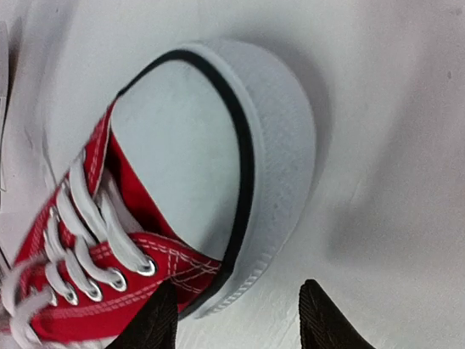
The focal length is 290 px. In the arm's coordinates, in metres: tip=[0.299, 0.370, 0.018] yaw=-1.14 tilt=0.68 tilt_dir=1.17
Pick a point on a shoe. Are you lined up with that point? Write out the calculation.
Shoe: pixel (183, 191)
Where the gripper would land, going straight down: (247, 290)
Error right in the image: about -0.013 m
Error up in the image: about 0.037 m
Image right, in the arm's axes = (cos(yaw), sin(yaw)) = (cos(-1.14), sin(-1.14)) = (0.418, -0.909)
Image up, in the arm's axes = (-sin(yaw), cos(yaw)) = (0.909, 0.418)
Move = error right * image right + error up * image up = -0.013 * (0.418, -0.909) + 0.037 * (0.909, 0.418) = (0.028, 0.027) m
Target = tip + move = (0.299, 0.370) + (0.028, 0.027) = (0.327, 0.397) m
Distance to move = sqrt(0.028^2 + 0.027^2) = 0.039 m
Lined up (within 0.02 m)? 0.039 >= 0.02, so no
